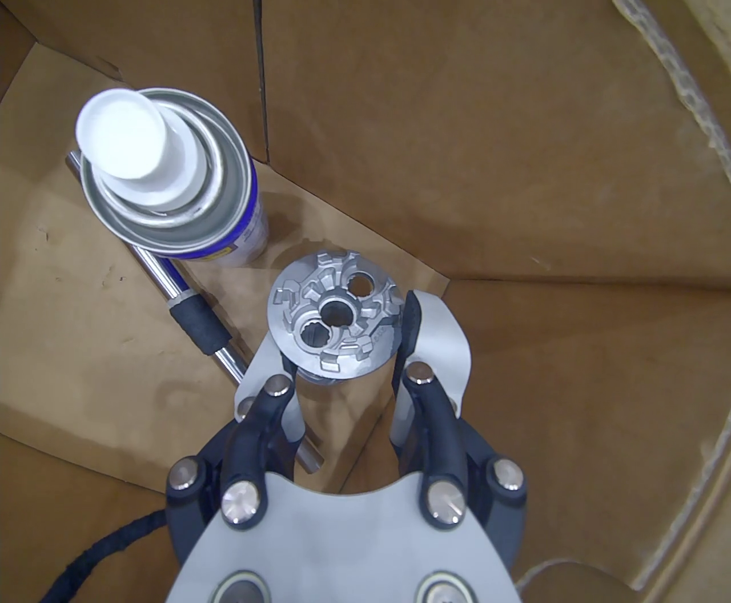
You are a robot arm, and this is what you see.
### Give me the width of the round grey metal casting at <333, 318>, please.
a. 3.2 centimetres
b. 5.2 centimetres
b

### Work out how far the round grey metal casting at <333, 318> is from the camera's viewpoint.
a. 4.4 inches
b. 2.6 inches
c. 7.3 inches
a

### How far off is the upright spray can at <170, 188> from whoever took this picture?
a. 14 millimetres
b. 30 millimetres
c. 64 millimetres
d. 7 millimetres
c

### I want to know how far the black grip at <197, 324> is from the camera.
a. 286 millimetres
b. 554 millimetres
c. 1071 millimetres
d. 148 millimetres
d

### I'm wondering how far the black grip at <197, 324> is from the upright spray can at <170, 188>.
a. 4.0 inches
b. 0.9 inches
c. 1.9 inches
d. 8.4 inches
a

